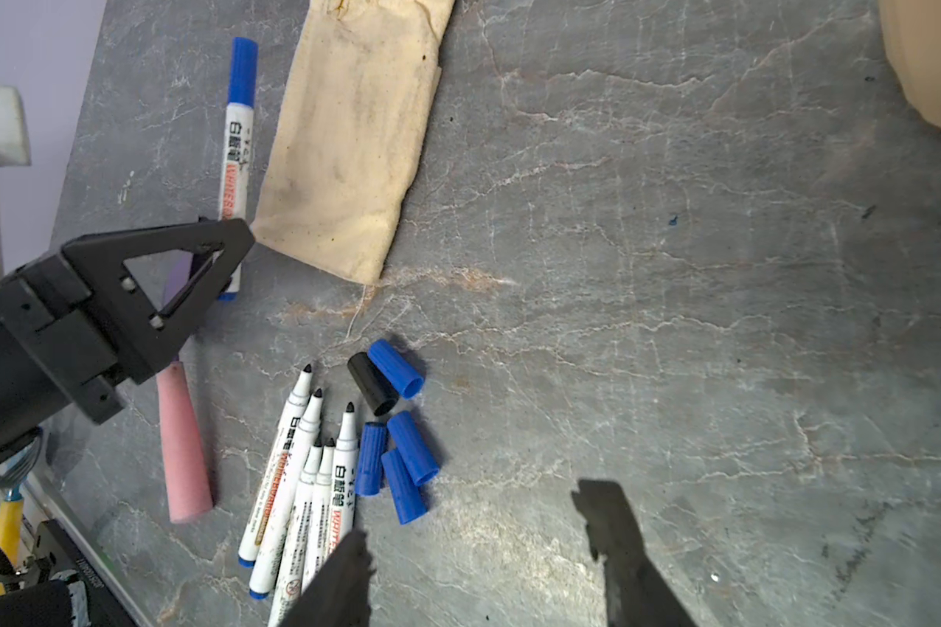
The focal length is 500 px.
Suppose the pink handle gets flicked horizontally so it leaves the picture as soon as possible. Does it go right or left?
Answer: left
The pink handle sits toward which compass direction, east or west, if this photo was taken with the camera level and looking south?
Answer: east
